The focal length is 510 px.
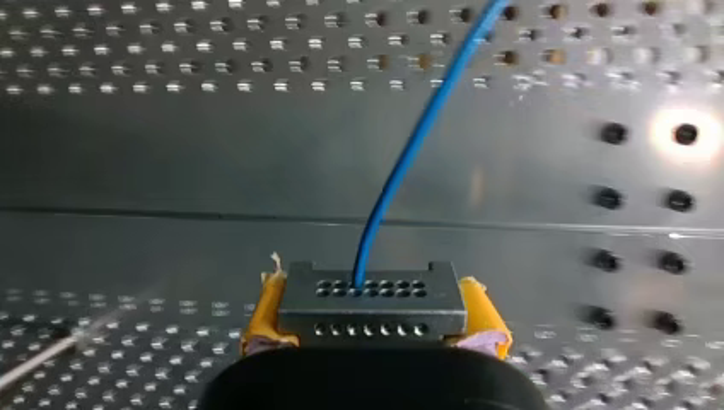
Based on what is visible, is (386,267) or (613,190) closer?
(613,190)

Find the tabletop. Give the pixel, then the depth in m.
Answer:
[171,171], 0.286 m

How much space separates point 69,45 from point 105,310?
0.505 feet

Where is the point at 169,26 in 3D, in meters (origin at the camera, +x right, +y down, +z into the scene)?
(-0.100, -0.100, 0.267)

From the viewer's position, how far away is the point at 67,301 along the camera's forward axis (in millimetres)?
319

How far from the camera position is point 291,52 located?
258mm

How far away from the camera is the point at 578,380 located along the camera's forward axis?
26.8 centimetres

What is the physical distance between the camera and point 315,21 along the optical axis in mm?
252

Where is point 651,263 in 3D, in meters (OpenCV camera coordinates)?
(0.138, 0.021, 0.248)

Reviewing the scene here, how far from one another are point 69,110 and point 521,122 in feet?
0.801

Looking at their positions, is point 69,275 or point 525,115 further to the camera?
point 69,275

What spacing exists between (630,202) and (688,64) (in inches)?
2.55

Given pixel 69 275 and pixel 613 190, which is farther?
pixel 69 275

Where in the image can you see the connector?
[373, 299]

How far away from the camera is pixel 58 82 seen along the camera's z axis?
0.939 feet

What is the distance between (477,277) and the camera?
26.6cm

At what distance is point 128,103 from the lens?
28.1 centimetres

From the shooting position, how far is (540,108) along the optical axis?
9.52 inches
